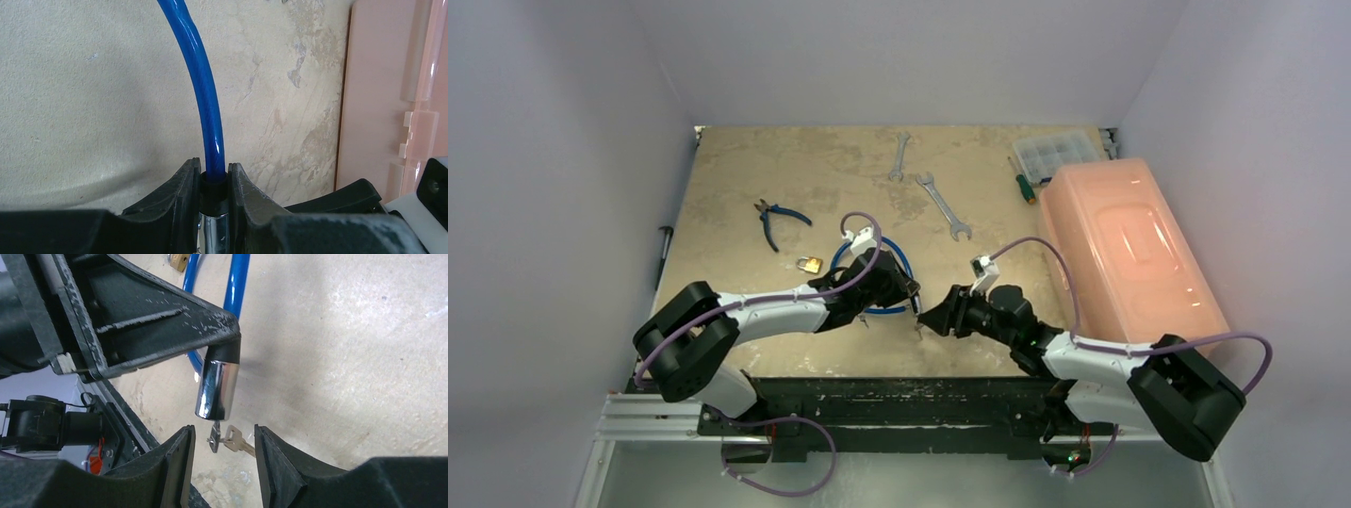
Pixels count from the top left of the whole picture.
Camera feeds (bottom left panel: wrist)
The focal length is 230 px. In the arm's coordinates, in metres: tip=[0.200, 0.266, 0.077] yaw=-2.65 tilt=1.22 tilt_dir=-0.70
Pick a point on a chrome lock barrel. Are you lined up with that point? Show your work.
Chrome lock barrel: at (216, 388)
Where the gripper would land if lowered vertically: (225, 424)
Error right in the picture ~ 0.002 m
Error up in the picture ~ 0.021 m
Picture right, in the arm's axes = (cos(yaw), sin(yaw)) = (cos(-2.65), sin(-2.65)) = (-0.882, -0.472)
Picture up, in the arm's axes = (-sin(yaw), cos(yaw)) = (0.472, -0.882)
Move = error right * picture right + error up * picture up = 0.002 * (-0.882, -0.472) + 0.021 * (0.472, -0.882) = (0.008, -0.019) m
New position = tip + move = (0.200, 0.266) + (0.008, -0.019) = (0.208, 0.247) m
Distance to move = sqrt(0.008**2 + (-0.019)**2) = 0.021 m
Lined up (within 0.02 m)? 0.021 >= 0.02, so no
